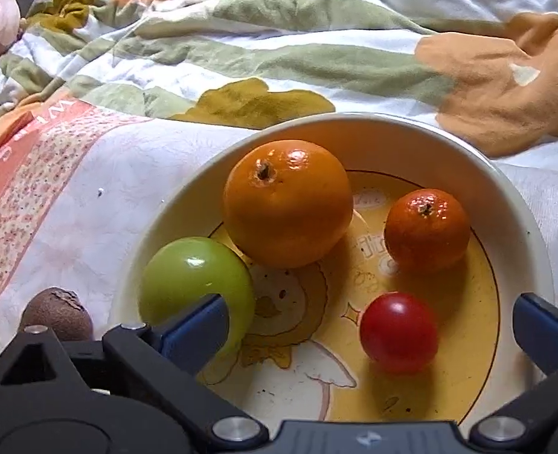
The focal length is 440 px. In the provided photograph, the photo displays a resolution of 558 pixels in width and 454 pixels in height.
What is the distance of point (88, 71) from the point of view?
0.907m

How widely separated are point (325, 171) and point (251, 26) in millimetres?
623

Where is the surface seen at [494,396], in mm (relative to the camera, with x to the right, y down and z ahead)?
(73, 62, 138)

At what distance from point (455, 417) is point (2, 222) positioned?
402mm

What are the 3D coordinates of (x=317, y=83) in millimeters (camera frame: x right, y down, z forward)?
(47, -188, 573)

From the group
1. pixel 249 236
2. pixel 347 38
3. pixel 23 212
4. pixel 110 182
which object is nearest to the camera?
pixel 249 236

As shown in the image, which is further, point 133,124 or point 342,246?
point 133,124

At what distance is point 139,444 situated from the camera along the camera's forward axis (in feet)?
0.183

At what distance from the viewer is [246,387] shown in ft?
0.647

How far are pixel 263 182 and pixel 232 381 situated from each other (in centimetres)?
9.2

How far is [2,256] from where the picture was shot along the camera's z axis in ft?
1.123

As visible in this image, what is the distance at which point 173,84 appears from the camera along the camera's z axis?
0.732 m

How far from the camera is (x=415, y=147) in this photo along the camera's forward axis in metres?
0.205

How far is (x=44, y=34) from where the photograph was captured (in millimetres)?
955

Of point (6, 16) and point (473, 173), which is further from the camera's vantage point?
point (6, 16)

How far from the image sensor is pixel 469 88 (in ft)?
1.512

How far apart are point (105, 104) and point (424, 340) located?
0.809 m

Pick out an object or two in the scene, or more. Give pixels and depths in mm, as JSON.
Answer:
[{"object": "green apple", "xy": [195, 283], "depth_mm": 176}, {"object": "red fruit", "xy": [398, 332], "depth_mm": 153}, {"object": "small mandarin", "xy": [426, 231], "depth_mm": 173}, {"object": "striped flowered quilt", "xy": [391, 20], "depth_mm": 590}, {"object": "kiwi", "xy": [57, 313], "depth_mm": 227}, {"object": "floral cloth", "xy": [77, 207], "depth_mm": 330}]
